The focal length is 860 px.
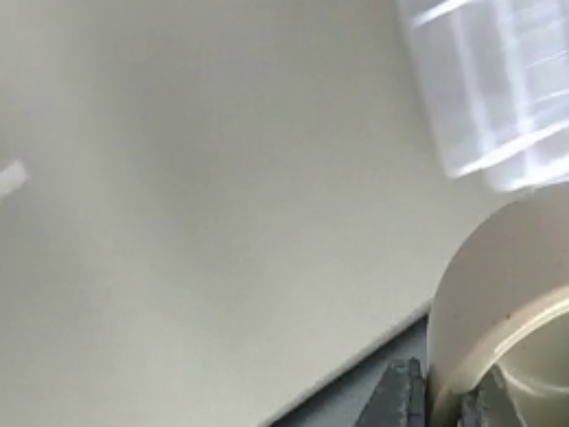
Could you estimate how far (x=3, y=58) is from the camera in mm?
269

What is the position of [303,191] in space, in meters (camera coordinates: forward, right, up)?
(0.326, 0.008, 0.008)

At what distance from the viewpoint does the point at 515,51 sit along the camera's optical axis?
379 millimetres

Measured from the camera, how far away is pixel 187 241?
11.92 inches

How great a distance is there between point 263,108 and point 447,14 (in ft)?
0.32

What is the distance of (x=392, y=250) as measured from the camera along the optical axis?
0.35m

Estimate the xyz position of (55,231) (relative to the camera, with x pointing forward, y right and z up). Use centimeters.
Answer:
(28.0, -6.9, -0.6)

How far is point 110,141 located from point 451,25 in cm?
15.4

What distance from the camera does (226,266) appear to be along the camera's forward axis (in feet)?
1.02

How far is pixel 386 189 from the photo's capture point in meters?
0.35

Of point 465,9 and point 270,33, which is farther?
point 465,9

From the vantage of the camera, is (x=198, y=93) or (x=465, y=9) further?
(x=465, y=9)

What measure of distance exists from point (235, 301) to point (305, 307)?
30mm

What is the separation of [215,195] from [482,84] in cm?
13.6

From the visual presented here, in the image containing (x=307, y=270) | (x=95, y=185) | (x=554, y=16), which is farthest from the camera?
(x=554, y=16)

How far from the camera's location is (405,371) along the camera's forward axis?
0.14 m

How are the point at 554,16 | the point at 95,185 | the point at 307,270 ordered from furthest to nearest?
the point at 554,16 > the point at 307,270 > the point at 95,185

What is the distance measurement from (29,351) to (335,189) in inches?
4.89

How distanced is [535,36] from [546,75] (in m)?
0.02

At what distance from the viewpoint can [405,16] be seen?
13.65 inches

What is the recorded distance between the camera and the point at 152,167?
29.5 centimetres

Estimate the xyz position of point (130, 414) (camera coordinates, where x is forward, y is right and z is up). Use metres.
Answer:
(0.295, -0.051, -0.068)

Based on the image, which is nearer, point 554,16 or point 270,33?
point 270,33
